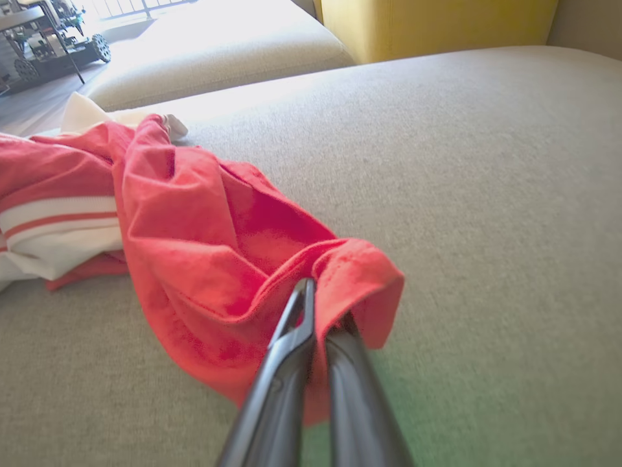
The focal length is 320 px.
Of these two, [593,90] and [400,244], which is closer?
[400,244]

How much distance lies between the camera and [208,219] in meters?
0.142

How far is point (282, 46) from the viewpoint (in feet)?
1.951

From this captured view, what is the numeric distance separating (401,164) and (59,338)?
0.219 meters

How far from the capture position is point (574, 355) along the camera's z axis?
0.394ft

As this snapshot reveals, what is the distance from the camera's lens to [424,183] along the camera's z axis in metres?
0.198

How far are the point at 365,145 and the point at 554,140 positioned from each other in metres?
0.124

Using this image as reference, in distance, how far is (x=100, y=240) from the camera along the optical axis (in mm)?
167

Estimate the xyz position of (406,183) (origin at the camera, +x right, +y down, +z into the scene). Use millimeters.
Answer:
(60, -31, 201)

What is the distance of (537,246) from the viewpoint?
0.154 metres

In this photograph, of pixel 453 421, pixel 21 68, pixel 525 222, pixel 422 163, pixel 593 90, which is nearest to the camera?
pixel 453 421

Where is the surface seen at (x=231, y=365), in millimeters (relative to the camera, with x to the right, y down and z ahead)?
(-30, 50, 122)

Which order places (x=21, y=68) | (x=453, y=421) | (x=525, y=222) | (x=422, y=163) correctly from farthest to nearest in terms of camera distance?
(x=21, y=68) → (x=422, y=163) → (x=525, y=222) → (x=453, y=421)

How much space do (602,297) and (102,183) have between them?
24.6 centimetres

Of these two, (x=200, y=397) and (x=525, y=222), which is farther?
(x=525, y=222)

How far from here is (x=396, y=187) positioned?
0.199m

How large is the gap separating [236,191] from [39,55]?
299.6 centimetres

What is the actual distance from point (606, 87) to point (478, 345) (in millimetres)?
276

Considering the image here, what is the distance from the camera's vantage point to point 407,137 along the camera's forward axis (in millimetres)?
238

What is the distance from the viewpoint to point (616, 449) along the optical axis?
0.327ft

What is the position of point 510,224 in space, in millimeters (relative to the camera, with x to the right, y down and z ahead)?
(103, -5, 165)

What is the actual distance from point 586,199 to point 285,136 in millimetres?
205
